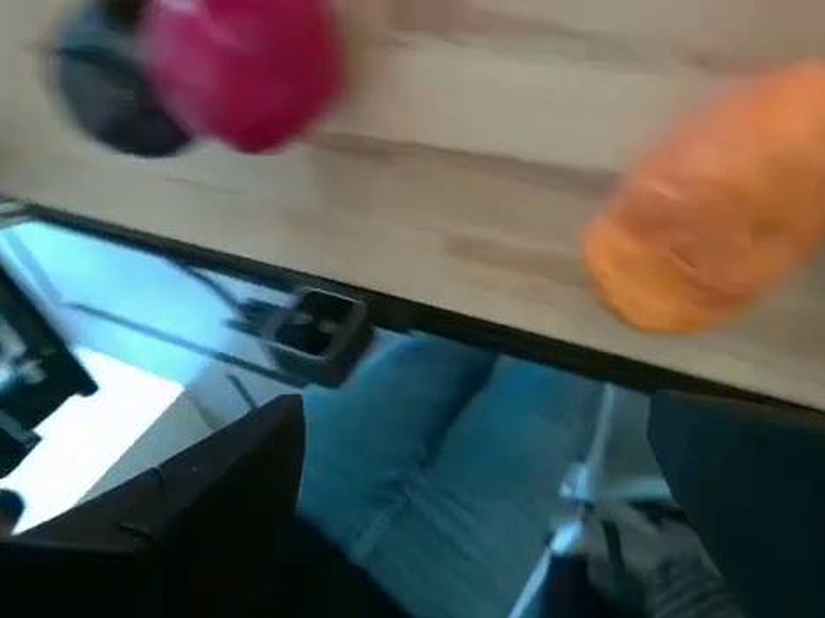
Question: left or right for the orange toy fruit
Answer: Right.

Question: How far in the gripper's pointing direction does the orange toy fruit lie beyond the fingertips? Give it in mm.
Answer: About 48 mm.

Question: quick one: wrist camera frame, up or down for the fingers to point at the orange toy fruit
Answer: Up.

